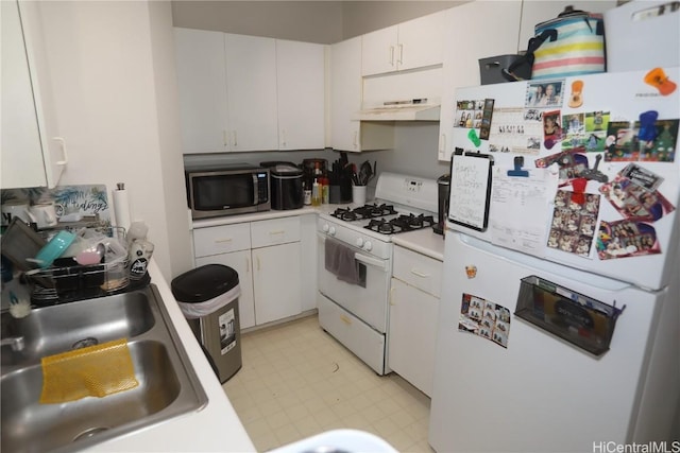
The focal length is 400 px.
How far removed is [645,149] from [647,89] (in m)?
0.15

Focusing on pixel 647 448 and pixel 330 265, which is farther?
pixel 330 265

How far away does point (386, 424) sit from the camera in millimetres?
2213

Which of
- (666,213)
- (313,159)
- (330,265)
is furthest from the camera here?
(313,159)

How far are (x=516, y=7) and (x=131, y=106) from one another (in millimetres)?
1851

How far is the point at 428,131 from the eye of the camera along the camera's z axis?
9.34 feet

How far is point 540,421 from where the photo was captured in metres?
1.45

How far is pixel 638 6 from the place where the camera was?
115 centimetres

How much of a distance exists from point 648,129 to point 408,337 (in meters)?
1.63

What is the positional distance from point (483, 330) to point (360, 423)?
40.4 inches

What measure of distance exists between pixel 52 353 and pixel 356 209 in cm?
200

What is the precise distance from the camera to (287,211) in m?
2.98

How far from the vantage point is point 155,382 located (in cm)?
127

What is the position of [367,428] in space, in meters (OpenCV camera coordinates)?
(0.15, 1.10, 2.19)

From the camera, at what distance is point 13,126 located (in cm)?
113

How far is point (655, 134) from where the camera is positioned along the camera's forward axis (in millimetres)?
1052

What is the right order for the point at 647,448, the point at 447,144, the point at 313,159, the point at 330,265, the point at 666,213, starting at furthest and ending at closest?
the point at 313,159 > the point at 330,265 > the point at 447,144 > the point at 647,448 > the point at 666,213

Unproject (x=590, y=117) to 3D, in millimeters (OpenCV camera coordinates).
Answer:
(734, -321, 1179)

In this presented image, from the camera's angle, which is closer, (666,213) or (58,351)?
(666,213)

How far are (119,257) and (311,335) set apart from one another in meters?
1.79

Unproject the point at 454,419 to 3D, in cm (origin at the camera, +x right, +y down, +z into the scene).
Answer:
(52, 88, 183)

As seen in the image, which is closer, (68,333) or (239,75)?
(68,333)

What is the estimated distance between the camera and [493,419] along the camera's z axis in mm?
1632
